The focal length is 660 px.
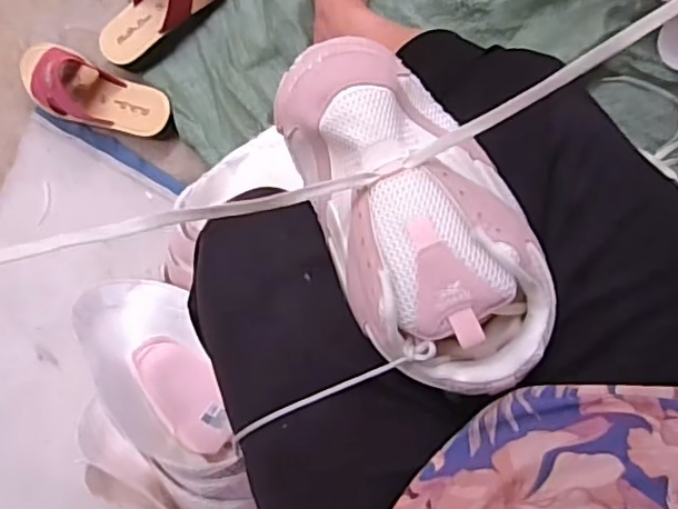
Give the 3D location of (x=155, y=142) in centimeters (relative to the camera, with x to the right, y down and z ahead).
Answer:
(-24.5, -14.9, 87.8)

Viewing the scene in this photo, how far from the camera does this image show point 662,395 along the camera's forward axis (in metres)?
0.389

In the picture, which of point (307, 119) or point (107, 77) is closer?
point (307, 119)

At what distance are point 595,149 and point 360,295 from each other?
185 mm

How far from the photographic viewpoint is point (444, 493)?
1.199 ft

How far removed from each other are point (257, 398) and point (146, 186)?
510 mm

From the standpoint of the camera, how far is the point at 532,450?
355 mm

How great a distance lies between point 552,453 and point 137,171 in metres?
0.692

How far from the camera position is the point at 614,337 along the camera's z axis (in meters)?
0.416

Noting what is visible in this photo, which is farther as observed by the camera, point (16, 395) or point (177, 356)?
point (16, 395)

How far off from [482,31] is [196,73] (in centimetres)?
36.7

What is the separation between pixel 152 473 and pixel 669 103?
2.257ft

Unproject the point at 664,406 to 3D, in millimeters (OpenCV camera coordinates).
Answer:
(189, 88, 384)

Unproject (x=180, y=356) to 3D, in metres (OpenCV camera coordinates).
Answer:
(-0.157, 0.101, 0.654)

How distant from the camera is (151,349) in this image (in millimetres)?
646

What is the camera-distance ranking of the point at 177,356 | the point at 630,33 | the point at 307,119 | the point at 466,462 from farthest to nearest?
the point at 177,356 > the point at 307,119 > the point at 466,462 > the point at 630,33

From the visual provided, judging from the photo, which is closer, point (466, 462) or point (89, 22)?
point (466, 462)

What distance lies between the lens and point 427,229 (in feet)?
1.323

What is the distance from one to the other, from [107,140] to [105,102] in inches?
2.27

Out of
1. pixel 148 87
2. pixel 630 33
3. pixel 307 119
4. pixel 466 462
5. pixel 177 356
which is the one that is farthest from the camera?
pixel 148 87

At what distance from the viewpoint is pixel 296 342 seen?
16.69 inches

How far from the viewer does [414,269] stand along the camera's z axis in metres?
0.402

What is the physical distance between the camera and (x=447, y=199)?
1.349ft
